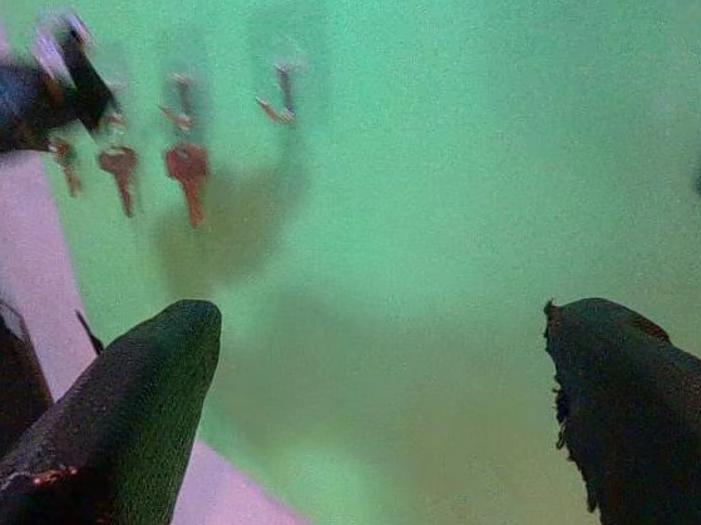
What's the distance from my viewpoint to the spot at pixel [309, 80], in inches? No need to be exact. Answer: Approximately 9 in
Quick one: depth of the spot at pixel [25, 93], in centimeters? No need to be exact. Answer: Approximately 17 cm
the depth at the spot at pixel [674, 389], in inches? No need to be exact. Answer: Approximately 3 in
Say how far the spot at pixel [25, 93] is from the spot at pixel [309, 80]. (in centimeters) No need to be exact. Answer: Approximately 11 cm
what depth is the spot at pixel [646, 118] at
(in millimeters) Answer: Approximately 153 mm
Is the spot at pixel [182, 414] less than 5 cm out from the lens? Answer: Nope
